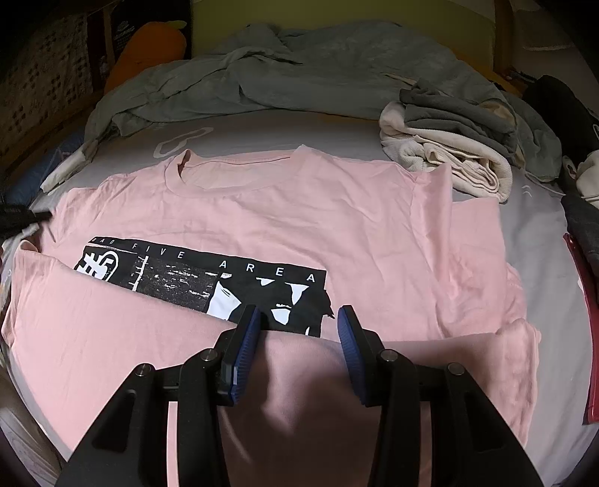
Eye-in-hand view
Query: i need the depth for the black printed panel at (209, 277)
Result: Approx. 14.0 cm.
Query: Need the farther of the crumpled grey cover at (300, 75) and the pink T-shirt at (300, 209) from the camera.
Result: The crumpled grey cover.
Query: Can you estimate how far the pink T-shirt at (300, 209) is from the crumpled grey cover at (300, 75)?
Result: Approx. 39.9 cm.
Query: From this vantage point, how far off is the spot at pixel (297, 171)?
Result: Approx. 21.3 cm.
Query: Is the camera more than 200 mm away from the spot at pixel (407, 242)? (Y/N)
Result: N.
